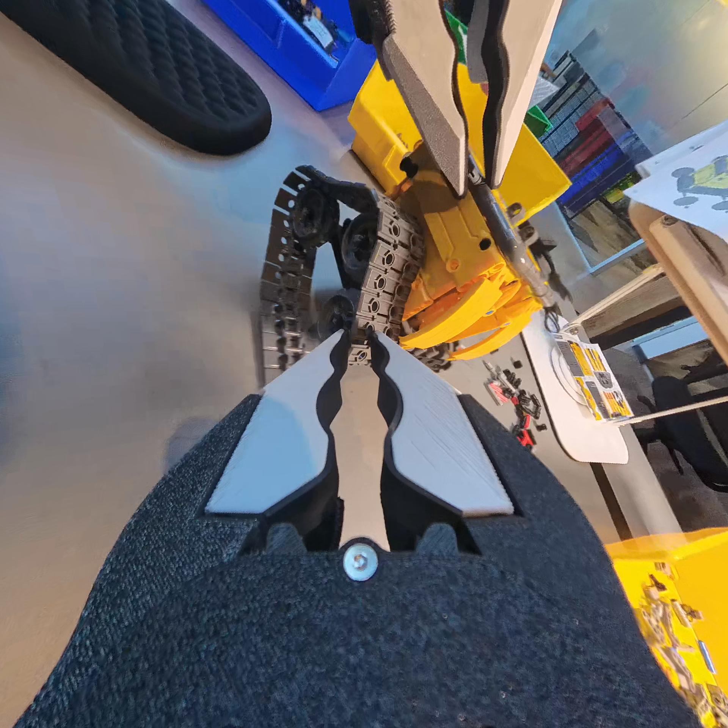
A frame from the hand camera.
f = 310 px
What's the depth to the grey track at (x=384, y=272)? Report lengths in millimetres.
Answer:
148 mm, roughly.
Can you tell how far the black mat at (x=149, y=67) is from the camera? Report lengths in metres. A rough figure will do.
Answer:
It's 0.22 m away.
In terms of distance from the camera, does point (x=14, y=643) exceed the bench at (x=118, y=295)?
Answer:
No.
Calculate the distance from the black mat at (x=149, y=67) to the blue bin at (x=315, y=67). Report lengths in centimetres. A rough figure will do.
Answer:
Around 17 cm, point to point.
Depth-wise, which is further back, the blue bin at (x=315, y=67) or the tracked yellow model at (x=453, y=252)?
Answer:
My answer is the blue bin.
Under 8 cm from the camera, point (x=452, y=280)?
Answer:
No.
